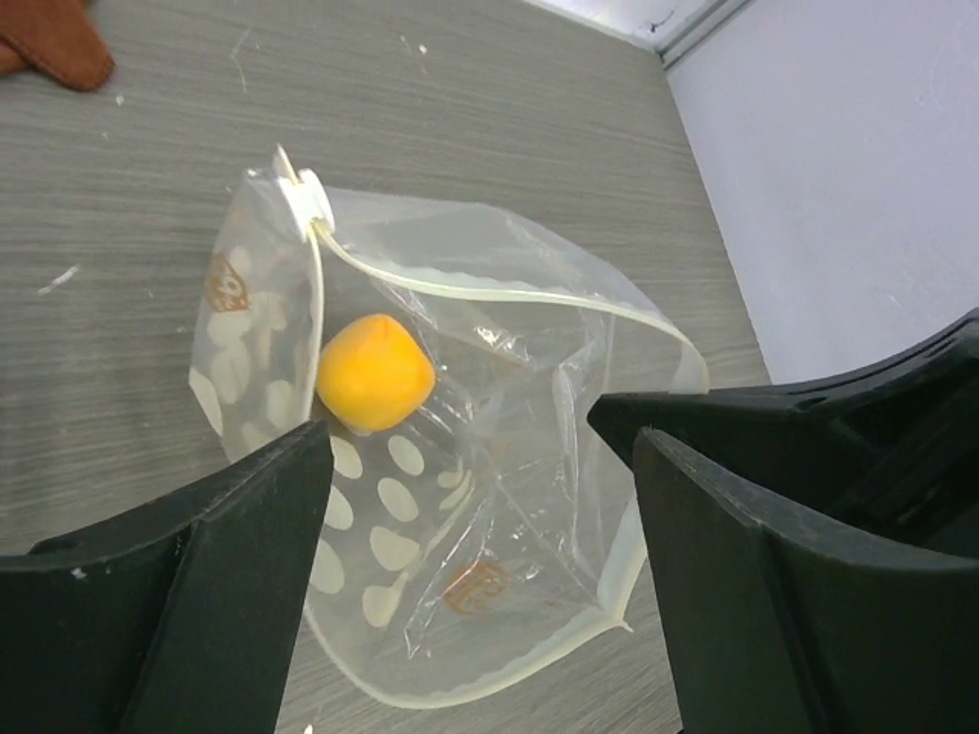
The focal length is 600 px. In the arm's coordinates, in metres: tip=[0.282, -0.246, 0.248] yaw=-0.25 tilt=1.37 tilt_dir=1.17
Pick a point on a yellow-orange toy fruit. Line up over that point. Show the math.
Yellow-orange toy fruit: pixel (375, 378)
Spot straight below the gripper: (234, 547)
Offset right in the picture ≈ 0.042 m
Offset up in the picture ≈ 0.086 m
Picture right, in the arm's axes = (cos(yaw), sin(yaw)) = (cos(-0.25), sin(-0.25)) = (0.969, -0.247)
Picture up, in the arm's axes = (-sin(yaw), cos(yaw)) = (0.247, 0.969)
Move = offset right * picture right + offset up * picture up = 0.042 * (0.969, -0.247) + 0.086 * (0.247, 0.969) = (0.062, 0.073) m
Goal = tip + move = (0.282, -0.246) + (0.062, 0.073) = (0.344, -0.173) m
Distance to move = sqrt(0.062^2 + 0.073^2) = 0.096 m
Already lined up (within 0.02 m)? 0.096 >= 0.02, so no
